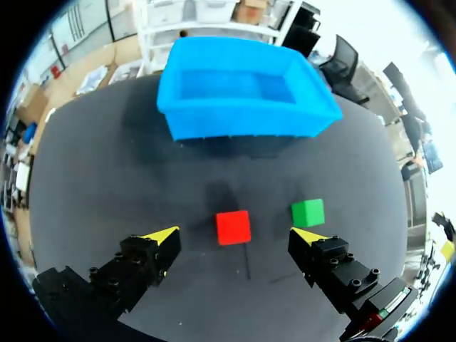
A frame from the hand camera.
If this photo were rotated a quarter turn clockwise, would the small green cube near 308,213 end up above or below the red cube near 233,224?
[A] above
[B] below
B
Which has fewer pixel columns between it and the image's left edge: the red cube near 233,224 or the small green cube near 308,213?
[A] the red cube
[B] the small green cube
A
